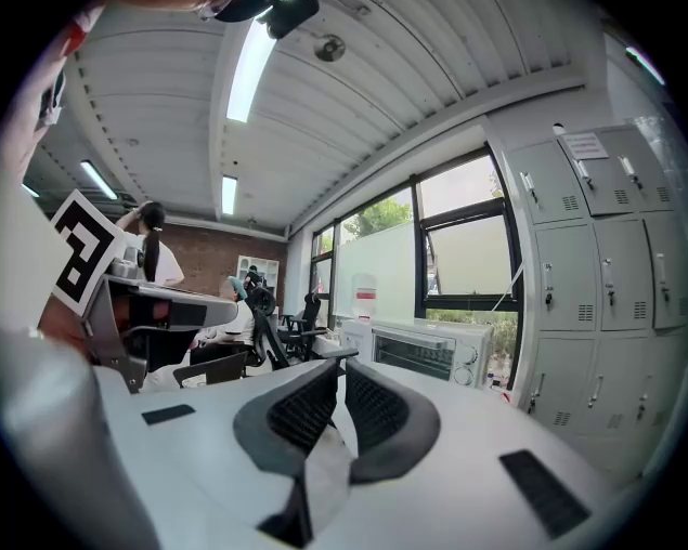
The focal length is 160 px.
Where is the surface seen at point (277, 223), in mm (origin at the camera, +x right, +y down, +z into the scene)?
(-1667, -1305, 3872)

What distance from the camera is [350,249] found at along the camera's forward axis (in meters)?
2.668

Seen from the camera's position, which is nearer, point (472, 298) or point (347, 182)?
point (472, 298)

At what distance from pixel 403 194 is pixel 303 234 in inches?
91.60

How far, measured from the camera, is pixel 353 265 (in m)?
2.563

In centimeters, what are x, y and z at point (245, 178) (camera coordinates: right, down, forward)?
(-155.0, -153.6, 213.6)

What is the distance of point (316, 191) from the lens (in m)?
2.638

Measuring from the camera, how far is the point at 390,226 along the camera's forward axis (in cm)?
208.1

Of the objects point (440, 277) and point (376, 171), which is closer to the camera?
point (440, 277)

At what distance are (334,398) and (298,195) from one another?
3161 mm

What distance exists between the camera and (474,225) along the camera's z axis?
1.276 metres

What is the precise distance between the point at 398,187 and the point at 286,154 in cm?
152.6

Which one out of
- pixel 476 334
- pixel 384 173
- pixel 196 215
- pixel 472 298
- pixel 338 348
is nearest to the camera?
pixel 476 334

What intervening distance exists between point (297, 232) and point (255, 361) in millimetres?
3078

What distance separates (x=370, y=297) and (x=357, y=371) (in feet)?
4.748

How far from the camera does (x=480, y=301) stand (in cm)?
110.7

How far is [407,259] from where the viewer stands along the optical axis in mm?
1797

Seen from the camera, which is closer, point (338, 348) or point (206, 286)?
point (338, 348)

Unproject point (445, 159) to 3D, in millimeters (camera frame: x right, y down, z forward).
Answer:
(1114, -1273, 1410)

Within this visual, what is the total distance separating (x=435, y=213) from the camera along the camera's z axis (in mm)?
1575

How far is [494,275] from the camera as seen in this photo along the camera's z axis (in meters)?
1.145

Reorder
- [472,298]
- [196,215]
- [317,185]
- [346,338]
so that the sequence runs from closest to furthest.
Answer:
[472,298] → [346,338] → [317,185] → [196,215]

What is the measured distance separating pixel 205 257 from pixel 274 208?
1988mm
